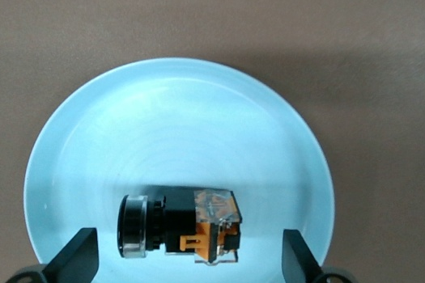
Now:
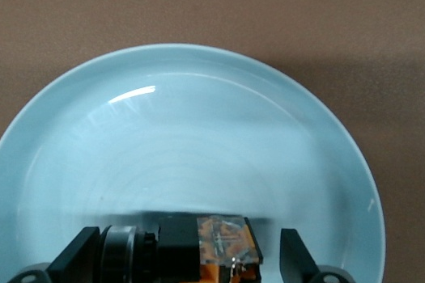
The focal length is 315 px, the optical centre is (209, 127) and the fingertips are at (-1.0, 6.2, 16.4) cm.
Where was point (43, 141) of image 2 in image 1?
[73, 129]
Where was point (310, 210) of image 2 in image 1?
[281, 187]
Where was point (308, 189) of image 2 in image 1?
[279, 170]
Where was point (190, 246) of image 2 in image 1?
[189, 210]
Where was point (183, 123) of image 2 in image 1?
[184, 117]
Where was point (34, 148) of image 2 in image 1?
[66, 134]
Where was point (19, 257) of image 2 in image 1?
[54, 217]
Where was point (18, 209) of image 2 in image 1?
[53, 181]
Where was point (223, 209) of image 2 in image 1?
[213, 184]
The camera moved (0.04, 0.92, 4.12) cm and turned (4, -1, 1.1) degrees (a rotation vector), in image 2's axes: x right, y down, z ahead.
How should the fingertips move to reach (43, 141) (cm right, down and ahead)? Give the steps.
In image 1: (73, 129)
Lens distortion: small
Without the rotation = (73, 129) rotated by (-4, 1, -1.1) degrees = (79, 153)
Shift in x = 79 - 43 = 36 px
Pixels from centre = 79 - 209 = -130 px
Depth = (focal length · move right - pixels from centre · move ahead) / shift = (315 · 0.04 - (-130) · 4.12) / 36 = (12.6 - (-535.6)) / 36 = 548.2 / 36 = 15.2 cm
Right of the camera = (x - centre x) · depth / focal length = (43 - 209) · 15.2 / 315 = -8.0 cm
Down from the camera = (y - centre y) · depth / focal length = (141 - 127) · 15.2 / 315 = 0.7 cm
Offset = (right, down, depth) - fingertips = (-8.0, 0.7, 15.2) - (-1.0, 6.2, 16.4) = (-7.0, -5.5, -1.2) cm
Between the fingers? no
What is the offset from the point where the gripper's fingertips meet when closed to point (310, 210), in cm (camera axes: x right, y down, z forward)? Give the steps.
In image 1: (281, 187)
Lens distortion: small
Without the rotation = (281, 187) rotated by (-4, 1, -1.1) degrees = (289, 209)
Shift in x = 289 - 310 = -21 px
Pixels from centre = 289 - 209 = 80 px
Depth = (focal length · move right - pixels from centre · move ahead) / shift = (315 · 0.04 - 80 · 4.12) / (-21) = (12.6 - 329.6) / (-21) = -317 / (-21) = 15.1 cm
Right of the camera = (x - centre x) · depth / focal length = (310 - 209) · 15.1 / 315 = 4.8 cm
Down from the camera = (y - centre y) · depth / focal length = (210 - 127) · 15.1 / 315 = 4.0 cm
Offset = (right, down, depth) - fingertips = (4.8, 4.0, 15.1) - (-1.0, 6.2, 16.4) = (5.8, -2.2, -1.3) cm
Between the fingers? no
